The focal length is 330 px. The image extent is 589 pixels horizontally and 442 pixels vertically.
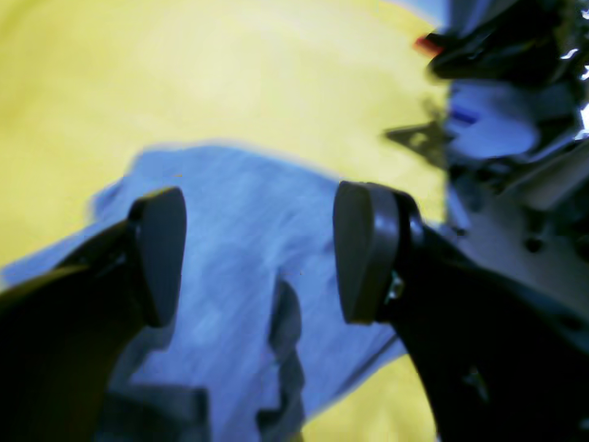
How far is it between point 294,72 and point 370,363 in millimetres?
290

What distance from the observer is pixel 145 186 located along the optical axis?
0.234 metres

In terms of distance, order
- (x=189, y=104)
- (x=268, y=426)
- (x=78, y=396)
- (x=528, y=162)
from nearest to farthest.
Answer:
(x=78, y=396) < (x=268, y=426) < (x=189, y=104) < (x=528, y=162)

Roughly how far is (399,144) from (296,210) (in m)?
0.167

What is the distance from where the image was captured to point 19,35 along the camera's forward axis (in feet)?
0.815

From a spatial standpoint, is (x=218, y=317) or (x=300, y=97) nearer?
(x=218, y=317)

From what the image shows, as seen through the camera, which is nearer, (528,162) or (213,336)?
(213,336)

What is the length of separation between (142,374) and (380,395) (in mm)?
162

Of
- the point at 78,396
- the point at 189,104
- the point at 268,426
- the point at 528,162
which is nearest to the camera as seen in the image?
the point at 78,396

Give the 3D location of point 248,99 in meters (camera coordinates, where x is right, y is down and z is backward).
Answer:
(-0.044, -0.115, -0.314)

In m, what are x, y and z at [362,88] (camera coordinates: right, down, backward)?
(0.077, -0.153, -0.394)

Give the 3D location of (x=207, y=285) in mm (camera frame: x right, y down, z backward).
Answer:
(-60, 44, -222)

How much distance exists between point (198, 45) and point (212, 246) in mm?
208

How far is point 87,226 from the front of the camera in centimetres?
21.0

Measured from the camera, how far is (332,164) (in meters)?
0.326

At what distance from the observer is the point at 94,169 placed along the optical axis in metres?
0.230

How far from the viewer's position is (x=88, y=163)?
0.752 ft

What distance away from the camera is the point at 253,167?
0.277 m

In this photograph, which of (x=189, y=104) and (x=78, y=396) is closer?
(x=78, y=396)

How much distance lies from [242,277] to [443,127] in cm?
32.1

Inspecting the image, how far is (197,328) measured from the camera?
0.209m

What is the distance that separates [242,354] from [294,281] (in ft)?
0.210

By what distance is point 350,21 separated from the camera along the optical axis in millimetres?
454
